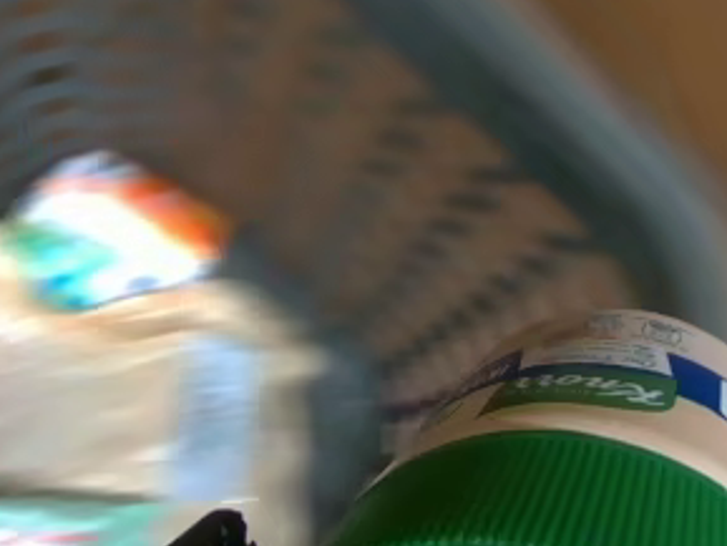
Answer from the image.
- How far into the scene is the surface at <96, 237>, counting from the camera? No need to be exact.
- Roughly 419 mm.
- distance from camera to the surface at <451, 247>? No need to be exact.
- Roughly 328 mm.
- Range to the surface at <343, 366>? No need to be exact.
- Roughly 459 mm.
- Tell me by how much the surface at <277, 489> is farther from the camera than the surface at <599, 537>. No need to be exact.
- Roughly 357 mm.
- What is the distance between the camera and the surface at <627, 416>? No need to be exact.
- Roughly 82 mm.
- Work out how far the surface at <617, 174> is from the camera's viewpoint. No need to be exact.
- Roughly 241 mm.
